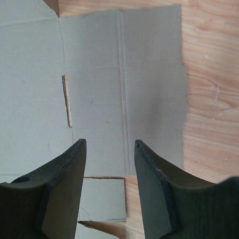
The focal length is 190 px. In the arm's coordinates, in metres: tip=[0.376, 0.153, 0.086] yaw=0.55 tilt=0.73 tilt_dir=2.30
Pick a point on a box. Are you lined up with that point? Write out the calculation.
Box: pixel (103, 74)
Going straight down, the gripper lands at: (115, 126)
Gap right in the image ≈ -0.013 m
Gap up in the image ≈ 0.057 m
Image right, in the arm's axes = (cos(yaw), sin(yaw)) = (cos(0.55), sin(0.55)) = (0.853, 0.523)
Image up, in the arm's axes = (-sin(yaw), cos(yaw)) = (-0.523, 0.853)
Move = gap right × image right + gap up × image up = -0.013 × (0.853, 0.523) + 0.057 × (-0.523, 0.853) = (-0.041, 0.042) m
Target = tip + move = (0.376, 0.153) + (-0.041, 0.042) = (0.335, 0.195) m
Length of the move = √((-0.041)² + 0.042²) = 0.059 m
Lined up (within 0.02 m)? 0.059 ≥ 0.02, so no
